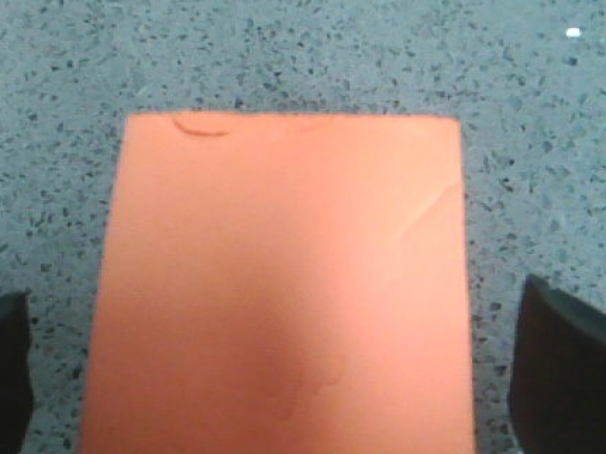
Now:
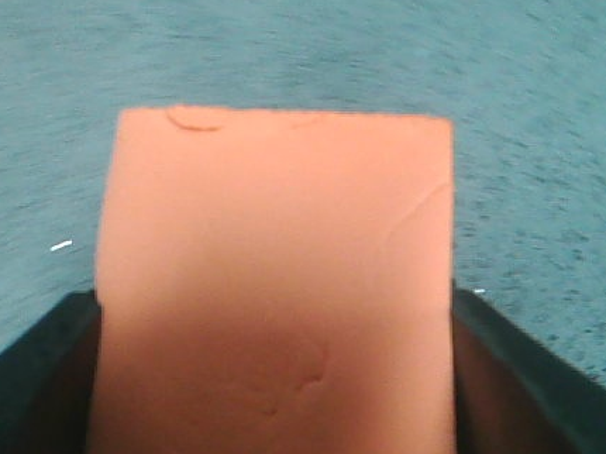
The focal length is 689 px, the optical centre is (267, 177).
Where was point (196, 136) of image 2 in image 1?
moved
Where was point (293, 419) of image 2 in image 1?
moved
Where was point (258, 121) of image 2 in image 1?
moved
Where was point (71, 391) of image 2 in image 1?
on the gripper
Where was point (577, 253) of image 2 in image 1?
[504, 183]
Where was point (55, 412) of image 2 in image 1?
on the gripper
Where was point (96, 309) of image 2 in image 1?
on the gripper
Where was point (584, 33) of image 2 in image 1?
out of view
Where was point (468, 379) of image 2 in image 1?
on the gripper
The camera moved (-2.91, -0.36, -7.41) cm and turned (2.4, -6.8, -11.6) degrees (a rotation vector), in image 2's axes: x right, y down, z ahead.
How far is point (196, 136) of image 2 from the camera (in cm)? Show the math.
Match in image 1: it moved, so can't triangulate
Estimated depth ≈ 11.4 cm
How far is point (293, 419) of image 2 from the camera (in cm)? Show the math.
Match in image 1: it moved, so can't triangulate
Estimated depth ≈ 10.0 cm
